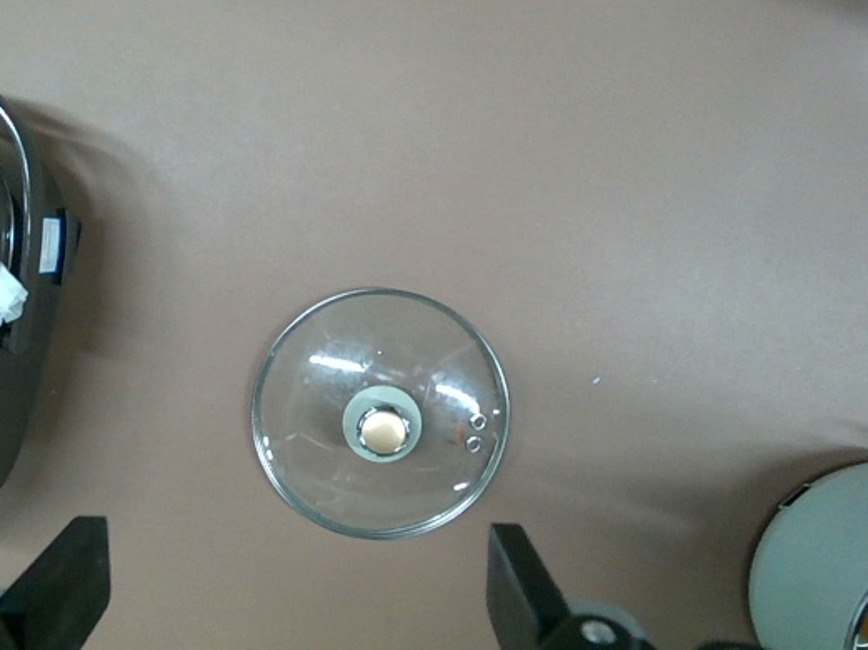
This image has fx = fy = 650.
Prompt: How far would the fingers have to move in a straight line to touch the lid near (380, 394)? Tell me briefly.
Response: roughly 16.5 in

